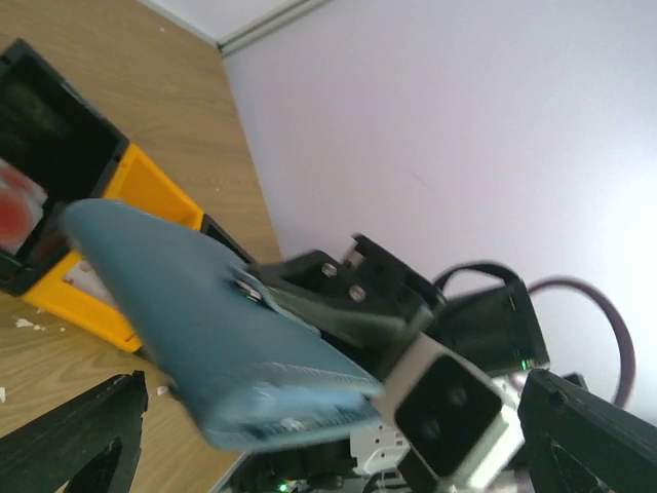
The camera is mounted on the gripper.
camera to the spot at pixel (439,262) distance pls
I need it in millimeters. Roughly 785 mm
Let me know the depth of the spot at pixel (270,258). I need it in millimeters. Roughly 796 mm
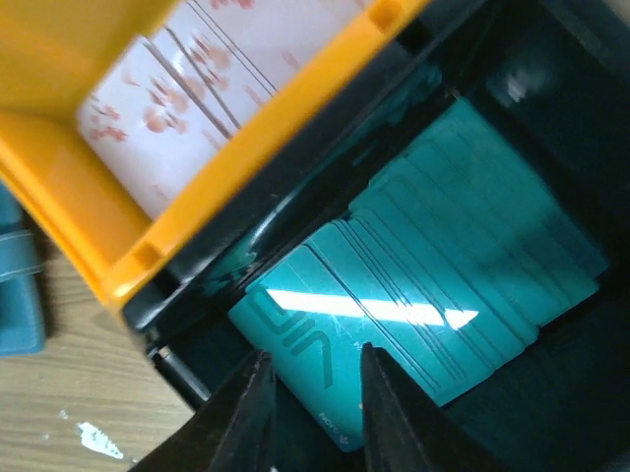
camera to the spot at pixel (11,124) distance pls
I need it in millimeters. Roughly 159 mm
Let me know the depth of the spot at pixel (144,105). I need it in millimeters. Roughly 176 mm
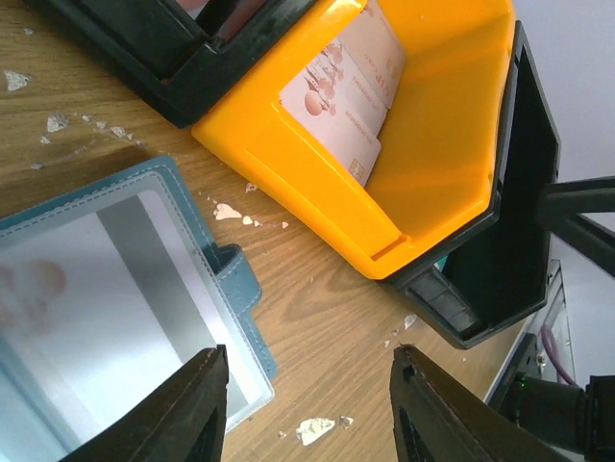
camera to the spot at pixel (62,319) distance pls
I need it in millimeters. Roughly 110 mm
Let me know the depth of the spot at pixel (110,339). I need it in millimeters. Roughly 117 mm
